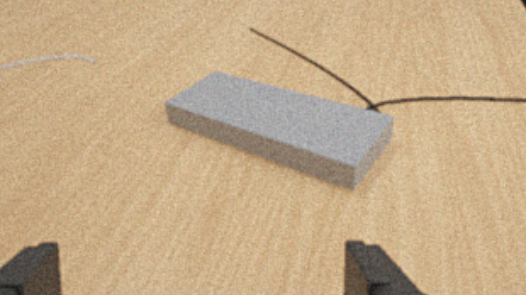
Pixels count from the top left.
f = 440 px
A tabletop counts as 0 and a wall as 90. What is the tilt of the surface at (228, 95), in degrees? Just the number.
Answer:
0
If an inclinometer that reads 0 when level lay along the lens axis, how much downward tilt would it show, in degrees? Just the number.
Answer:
36
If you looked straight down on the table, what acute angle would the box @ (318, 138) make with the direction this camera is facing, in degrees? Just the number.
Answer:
54
